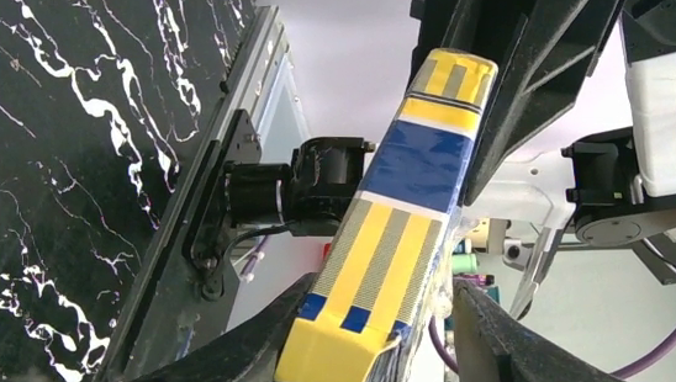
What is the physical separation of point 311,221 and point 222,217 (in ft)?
0.295

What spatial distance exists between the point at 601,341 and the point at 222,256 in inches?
109.00

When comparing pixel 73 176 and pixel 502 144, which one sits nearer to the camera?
pixel 502 144

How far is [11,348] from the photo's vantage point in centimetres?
29.1

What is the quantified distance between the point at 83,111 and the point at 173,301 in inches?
6.79

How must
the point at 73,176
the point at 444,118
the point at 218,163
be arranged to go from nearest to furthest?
the point at 444,118 < the point at 73,176 < the point at 218,163

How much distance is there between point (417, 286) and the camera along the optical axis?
101 mm

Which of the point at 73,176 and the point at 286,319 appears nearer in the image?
the point at 286,319

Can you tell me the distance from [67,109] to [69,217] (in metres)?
0.065

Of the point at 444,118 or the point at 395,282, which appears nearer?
the point at 395,282

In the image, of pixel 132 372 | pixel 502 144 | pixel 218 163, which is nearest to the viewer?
pixel 502 144

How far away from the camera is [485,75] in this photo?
143mm

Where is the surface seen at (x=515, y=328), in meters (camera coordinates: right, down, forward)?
(0.034, 0.026, 0.097)

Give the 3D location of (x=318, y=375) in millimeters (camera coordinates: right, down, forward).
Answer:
(-3, 33, 95)

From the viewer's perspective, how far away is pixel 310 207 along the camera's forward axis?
49.6cm

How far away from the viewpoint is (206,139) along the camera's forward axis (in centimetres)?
52.5

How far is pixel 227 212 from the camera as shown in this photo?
53.4 centimetres

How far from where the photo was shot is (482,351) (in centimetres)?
9.3

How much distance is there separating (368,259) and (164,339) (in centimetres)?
37.8

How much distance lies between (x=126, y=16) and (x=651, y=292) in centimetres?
318.1

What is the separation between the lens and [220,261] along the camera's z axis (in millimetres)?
523

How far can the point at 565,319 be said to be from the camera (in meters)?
2.809

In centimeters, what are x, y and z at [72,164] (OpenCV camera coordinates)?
(-16.0, -1.6, 34.3)
